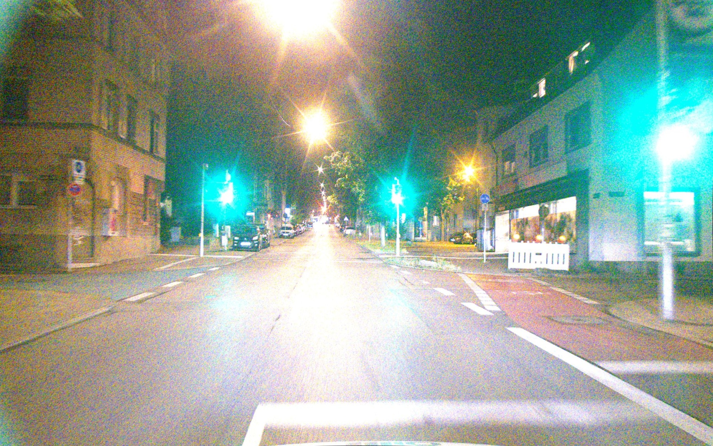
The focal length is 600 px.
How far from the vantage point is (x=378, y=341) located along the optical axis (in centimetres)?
801

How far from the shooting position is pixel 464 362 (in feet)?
22.4

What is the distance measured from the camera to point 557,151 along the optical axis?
1081 inches

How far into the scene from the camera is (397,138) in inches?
1441

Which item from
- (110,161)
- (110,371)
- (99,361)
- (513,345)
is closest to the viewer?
(110,371)

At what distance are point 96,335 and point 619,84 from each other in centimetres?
2074

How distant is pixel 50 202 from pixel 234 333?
53.7 ft

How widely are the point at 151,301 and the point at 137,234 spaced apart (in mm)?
15047

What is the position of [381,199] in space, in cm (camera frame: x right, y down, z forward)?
(123, -122, 3840)

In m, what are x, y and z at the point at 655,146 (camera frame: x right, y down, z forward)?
(11.17, -2.63, 22.87)

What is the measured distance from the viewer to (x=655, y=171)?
74.9 ft

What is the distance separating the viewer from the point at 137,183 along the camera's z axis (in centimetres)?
2704

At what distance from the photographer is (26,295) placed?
12942 millimetres

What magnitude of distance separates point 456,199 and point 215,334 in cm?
6437

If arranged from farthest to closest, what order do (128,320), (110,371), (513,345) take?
1. (128,320)
2. (513,345)
3. (110,371)

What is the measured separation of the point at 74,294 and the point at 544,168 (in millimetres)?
22242

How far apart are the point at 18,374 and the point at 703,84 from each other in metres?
11.5

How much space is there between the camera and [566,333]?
28.8ft

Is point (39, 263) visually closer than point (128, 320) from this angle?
No

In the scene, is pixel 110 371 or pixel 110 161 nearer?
pixel 110 371

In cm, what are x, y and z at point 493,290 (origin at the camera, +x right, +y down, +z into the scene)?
(324, 166, 1480)

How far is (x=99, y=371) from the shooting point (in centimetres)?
647

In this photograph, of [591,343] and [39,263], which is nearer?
[591,343]
